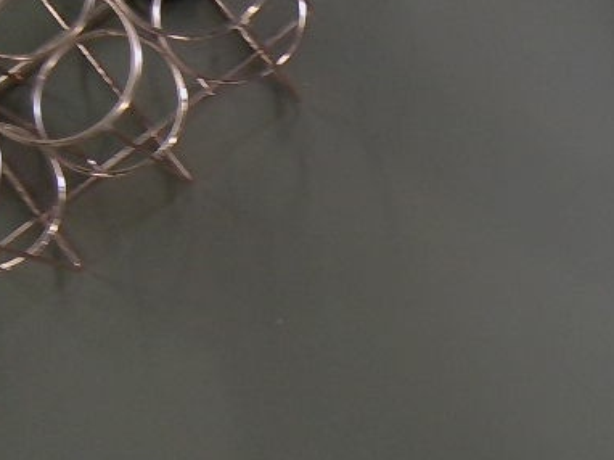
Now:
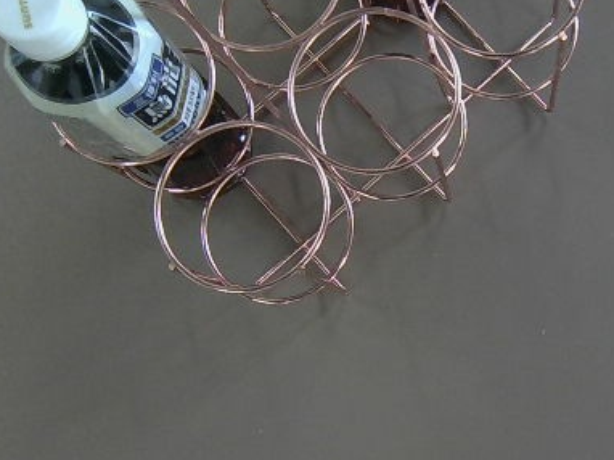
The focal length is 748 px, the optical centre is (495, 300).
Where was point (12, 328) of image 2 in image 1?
out of view
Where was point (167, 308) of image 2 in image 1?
out of view
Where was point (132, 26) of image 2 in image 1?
out of view
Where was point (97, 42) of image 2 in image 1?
out of view
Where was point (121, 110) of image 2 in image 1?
out of view
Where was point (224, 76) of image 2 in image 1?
out of view
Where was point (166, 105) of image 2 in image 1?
out of view
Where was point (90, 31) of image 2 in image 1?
out of view
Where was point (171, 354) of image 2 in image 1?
out of view
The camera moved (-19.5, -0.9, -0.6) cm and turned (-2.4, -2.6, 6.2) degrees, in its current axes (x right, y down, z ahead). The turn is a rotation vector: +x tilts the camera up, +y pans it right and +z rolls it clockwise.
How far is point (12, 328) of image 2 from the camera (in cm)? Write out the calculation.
In image 1: out of view, so can't triangulate
Depth by eye ~ 48.1 cm
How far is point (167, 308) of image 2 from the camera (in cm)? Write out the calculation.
In image 1: out of view, so can't triangulate
Depth by eye ~ 48.1 cm
